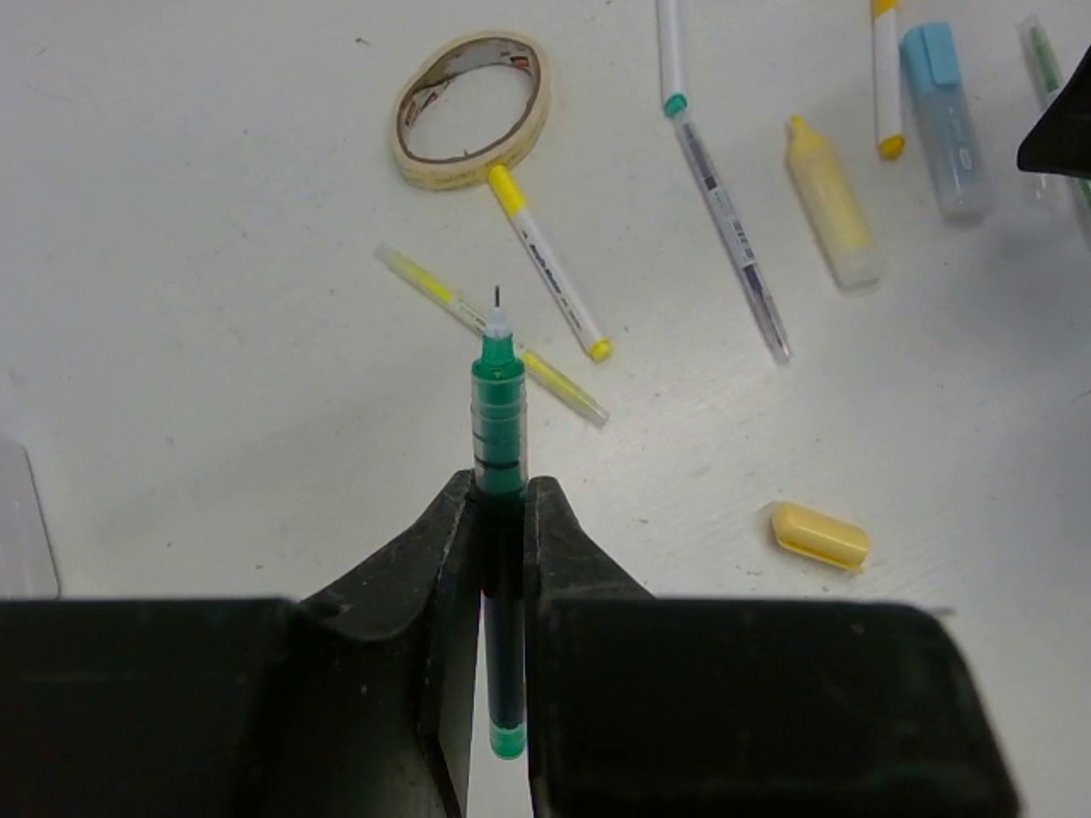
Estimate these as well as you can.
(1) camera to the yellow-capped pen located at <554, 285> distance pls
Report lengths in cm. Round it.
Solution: 35 centimetres
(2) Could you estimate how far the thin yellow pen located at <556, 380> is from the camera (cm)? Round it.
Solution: 34 centimetres
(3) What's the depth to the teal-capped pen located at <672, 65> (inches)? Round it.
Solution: 15 inches
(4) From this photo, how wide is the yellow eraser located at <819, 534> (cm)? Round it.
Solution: 2 centimetres
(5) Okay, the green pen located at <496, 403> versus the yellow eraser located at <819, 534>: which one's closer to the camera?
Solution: the green pen
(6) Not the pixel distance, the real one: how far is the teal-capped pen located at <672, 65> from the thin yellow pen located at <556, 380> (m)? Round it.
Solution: 0.20 metres
